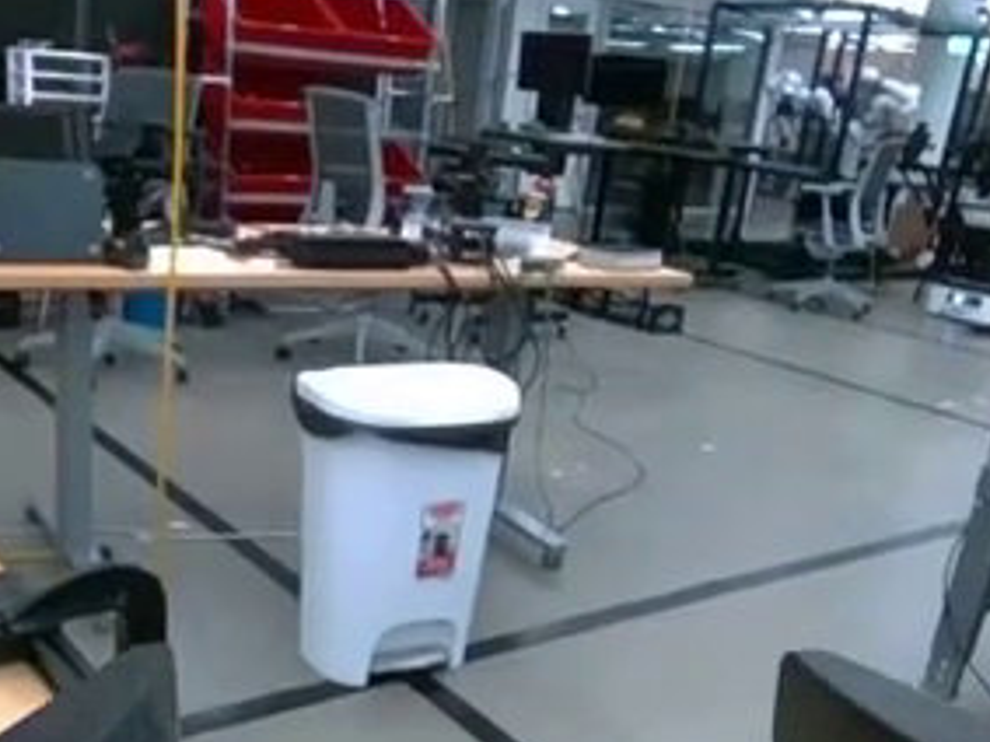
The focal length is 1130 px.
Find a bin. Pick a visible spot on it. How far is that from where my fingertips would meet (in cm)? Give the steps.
Where the fingertips would meet: pixel (496, 695), depth ≈ 10.9 cm
Bin: pixel (407, 425), depth ≈ 204.9 cm
Ahead = object depth - fingertip depth = 204.9 - 10.9 = 194.0 cm
Right of the fingertips ≈ 2.7 cm
Down from the fingertips ≈ -15.9 cm
Distance = √(ahead² + right² + down²) = √(194.0² + 2.7² + (-15.9)²) = 194.7 cm
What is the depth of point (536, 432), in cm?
400.3
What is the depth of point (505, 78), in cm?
541.7
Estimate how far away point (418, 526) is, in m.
2.172
